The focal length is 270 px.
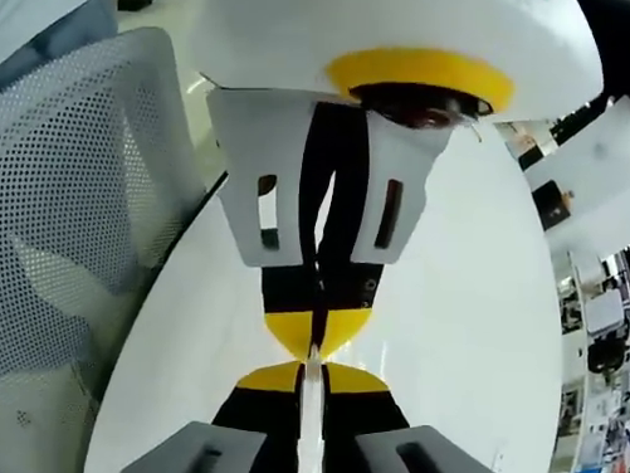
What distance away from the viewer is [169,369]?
16.3 cm

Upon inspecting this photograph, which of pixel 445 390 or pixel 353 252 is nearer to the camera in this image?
pixel 353 252

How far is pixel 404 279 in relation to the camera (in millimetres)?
315

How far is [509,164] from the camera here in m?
1.01

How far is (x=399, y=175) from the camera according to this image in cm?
8.8

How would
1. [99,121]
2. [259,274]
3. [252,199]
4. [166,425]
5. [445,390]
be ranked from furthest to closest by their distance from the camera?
[445,390] → [259,274] → [166,425] → [99,121] → [252,199]

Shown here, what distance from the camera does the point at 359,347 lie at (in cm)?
24.8

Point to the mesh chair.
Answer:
(33,252)

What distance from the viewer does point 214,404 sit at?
0.17 m

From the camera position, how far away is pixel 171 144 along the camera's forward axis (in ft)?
0.63

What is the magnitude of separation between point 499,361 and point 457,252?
228 mm

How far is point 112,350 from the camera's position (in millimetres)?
152

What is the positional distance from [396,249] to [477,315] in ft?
1.23

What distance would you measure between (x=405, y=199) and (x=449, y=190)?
0.46 meters

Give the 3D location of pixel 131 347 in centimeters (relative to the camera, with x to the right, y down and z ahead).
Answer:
(-14.0, 8.6, 15.4)

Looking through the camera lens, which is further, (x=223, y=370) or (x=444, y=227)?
(x=444, y=227)

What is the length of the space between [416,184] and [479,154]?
2.862 feet

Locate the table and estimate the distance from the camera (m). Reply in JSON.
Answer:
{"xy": [459, 328], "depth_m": 0.332}

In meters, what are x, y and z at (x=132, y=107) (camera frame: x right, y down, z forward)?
(-0.124, -0.088, 0.134)
